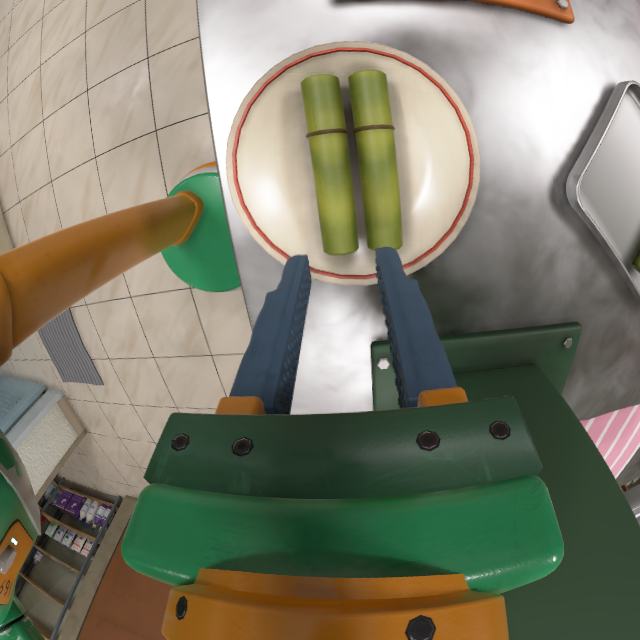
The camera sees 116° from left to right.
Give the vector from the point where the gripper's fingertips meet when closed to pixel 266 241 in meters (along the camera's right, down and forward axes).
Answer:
(-0.049, -0.025, 0.044)

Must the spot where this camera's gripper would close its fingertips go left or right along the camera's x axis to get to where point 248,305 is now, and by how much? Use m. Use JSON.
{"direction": "left", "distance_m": 0.071}

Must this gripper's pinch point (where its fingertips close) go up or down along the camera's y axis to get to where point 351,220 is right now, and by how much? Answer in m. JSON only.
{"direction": "up", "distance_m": 0.032}

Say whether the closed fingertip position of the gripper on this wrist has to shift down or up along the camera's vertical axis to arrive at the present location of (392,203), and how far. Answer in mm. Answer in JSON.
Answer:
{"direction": "up", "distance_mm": 41}

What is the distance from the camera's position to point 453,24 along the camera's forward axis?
139mm

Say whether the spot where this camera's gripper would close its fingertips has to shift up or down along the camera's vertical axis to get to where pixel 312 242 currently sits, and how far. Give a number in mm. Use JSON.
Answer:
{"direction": "up", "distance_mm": 25}

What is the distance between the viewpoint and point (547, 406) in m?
0.19

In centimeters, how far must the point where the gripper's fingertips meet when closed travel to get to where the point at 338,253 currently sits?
3.2

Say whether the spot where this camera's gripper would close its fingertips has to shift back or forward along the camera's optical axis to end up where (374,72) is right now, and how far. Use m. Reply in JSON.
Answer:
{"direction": "back", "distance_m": 0.024}

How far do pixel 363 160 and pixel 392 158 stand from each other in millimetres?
17

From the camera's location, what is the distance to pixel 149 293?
3.743 feet

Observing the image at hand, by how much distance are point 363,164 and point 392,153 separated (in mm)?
19

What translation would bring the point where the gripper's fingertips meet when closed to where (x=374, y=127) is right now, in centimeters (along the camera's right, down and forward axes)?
(1.9, -8.1, -1.0)

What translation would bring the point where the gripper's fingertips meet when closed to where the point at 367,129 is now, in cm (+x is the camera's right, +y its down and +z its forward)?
(1.5, -8.1, -0.7)

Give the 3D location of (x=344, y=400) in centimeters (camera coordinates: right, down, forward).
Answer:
(2.3, 7.7, 29.3)

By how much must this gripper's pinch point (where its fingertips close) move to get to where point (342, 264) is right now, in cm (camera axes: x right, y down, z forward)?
(0.4, -1.0, 5.3)

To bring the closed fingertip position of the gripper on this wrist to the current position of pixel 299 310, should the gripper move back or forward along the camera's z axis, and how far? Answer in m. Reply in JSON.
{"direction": "back", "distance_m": 0.036}

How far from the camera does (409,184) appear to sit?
198mm

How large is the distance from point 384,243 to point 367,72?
107mm

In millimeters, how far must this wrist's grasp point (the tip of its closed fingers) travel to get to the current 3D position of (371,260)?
58
